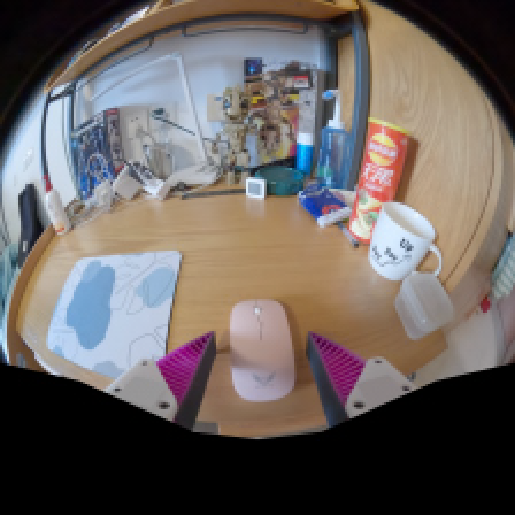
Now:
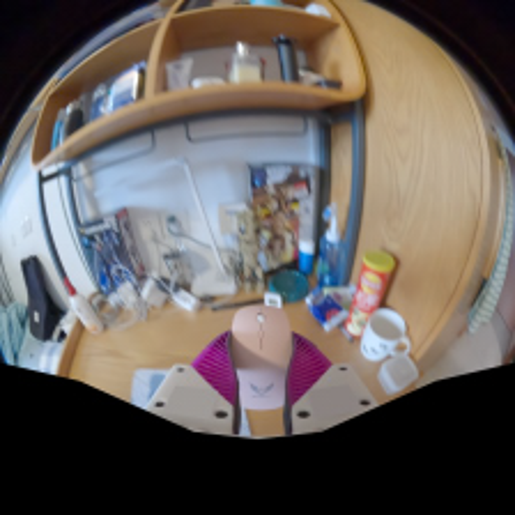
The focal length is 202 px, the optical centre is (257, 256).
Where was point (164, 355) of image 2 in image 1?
[112, 241]
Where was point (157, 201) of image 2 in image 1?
[148, 96]
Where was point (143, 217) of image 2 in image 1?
[132, 114]
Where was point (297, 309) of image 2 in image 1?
[286, 203]
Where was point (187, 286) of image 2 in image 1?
[163, 177]
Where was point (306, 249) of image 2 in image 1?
[305, 141]
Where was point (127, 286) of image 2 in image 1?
[104, 183]
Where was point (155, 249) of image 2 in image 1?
[138, 143]
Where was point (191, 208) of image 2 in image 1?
[181, 99]
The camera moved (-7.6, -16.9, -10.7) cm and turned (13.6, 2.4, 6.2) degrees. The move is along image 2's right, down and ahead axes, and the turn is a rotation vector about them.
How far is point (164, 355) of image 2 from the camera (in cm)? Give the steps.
In image 1: (112, 241)
Lens distortion: too large to triangulate
Depth by eye ≈ 42.3 cm
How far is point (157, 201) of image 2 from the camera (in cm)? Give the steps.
In image 1: (148, 96)
Lens distortion: too large to triangulate
Depth by eye ≈ 57.6 cm
